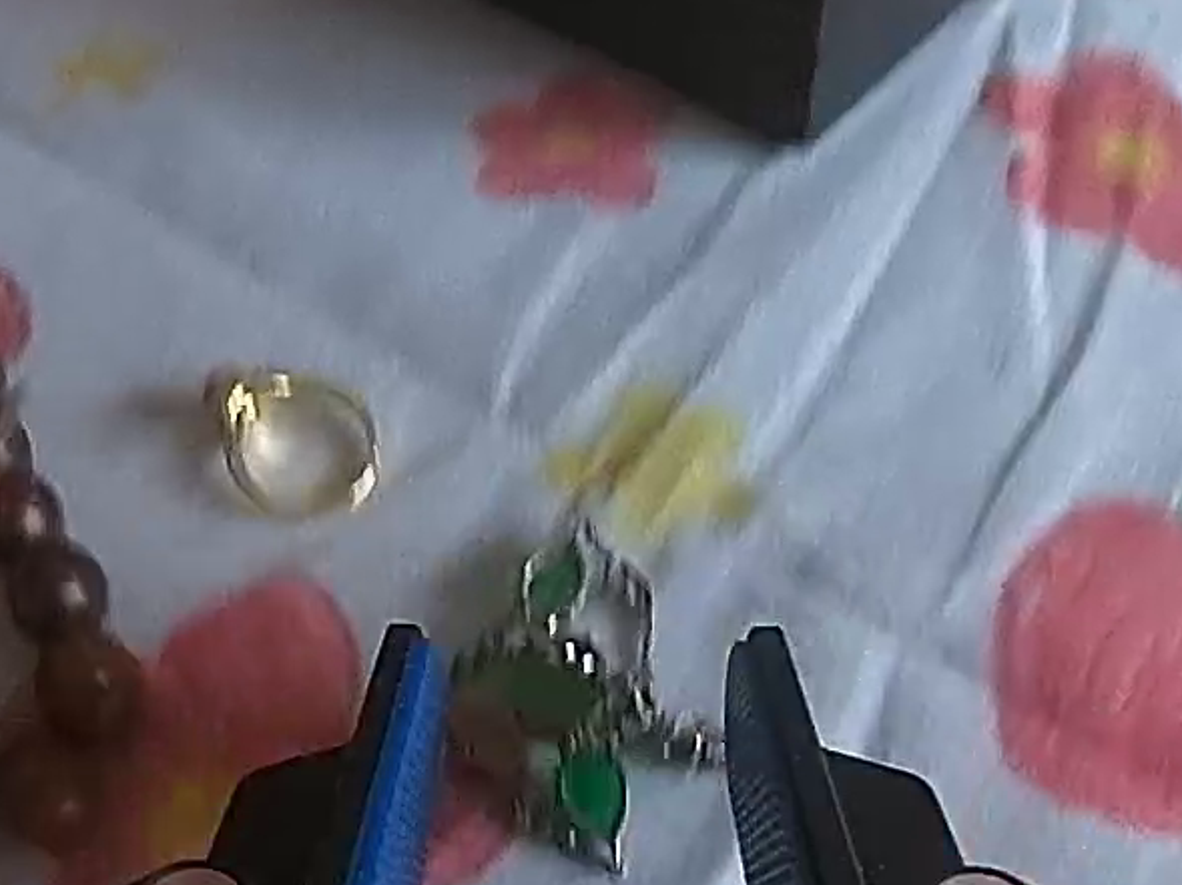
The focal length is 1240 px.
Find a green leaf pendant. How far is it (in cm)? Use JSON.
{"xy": [568, 717], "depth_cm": 13.5}
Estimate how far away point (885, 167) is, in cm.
19.8
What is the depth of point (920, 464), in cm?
16.1
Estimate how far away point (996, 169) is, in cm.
19.9
